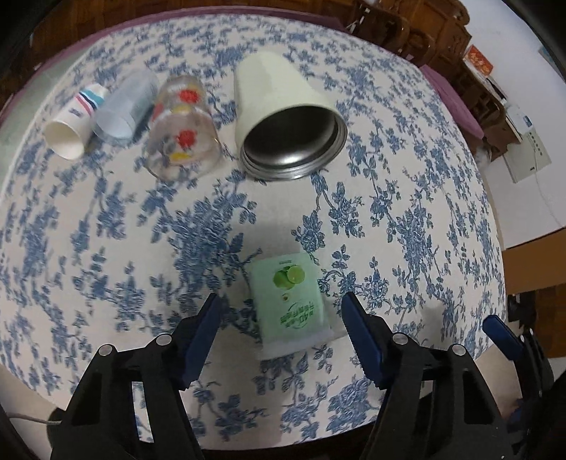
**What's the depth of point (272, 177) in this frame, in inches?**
7.7 in.

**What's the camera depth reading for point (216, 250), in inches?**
7.0 in.

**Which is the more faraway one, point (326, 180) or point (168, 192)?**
Point (326, 180).

